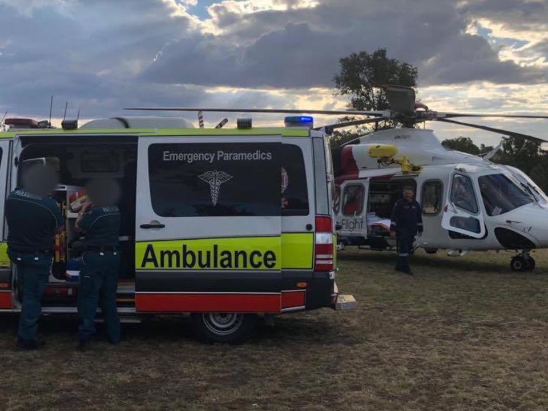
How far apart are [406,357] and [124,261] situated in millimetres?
3182

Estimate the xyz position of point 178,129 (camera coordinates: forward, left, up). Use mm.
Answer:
(6023, 985, 785)

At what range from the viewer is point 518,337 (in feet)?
21.9

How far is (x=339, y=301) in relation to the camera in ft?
20.5

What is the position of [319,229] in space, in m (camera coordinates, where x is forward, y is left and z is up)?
(5.89, -0.46, -0.24)

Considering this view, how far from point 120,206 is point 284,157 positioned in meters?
2.05

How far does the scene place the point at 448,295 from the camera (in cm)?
944

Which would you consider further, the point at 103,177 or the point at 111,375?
the point at 103,177

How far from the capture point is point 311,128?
240 inches

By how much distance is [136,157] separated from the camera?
20.0 feet

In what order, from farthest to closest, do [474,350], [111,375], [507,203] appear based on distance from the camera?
[507,203] > [474,350] > [111,375]

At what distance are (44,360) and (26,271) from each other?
0.88 m

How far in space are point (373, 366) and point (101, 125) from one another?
3.92 meters

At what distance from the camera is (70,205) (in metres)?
6.67

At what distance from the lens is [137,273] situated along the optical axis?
5.85 metres

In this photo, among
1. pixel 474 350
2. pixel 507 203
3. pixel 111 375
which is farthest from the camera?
pixel 507 203

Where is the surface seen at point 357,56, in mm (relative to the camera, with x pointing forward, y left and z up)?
(42677, -6030, 10848)

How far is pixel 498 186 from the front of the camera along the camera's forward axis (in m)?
12.3

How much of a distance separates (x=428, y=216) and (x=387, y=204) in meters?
1.39

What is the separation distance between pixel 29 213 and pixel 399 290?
6.31m

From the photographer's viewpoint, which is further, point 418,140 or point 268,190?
point 418,140

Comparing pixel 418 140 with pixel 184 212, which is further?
pixel 418 140

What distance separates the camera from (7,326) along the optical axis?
22.3 ft
